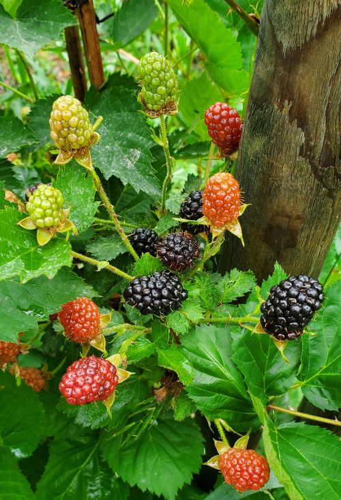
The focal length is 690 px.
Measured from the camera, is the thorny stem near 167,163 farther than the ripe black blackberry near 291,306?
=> Yes.
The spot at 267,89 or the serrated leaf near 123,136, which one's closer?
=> The spot at 267,89.
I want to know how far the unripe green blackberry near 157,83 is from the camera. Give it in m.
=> Around 0.253 m.
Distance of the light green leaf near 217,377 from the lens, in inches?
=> Around 11.0 in.
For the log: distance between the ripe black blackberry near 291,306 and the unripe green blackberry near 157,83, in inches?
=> Around 3.7 in.
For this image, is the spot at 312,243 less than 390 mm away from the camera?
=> Yes.
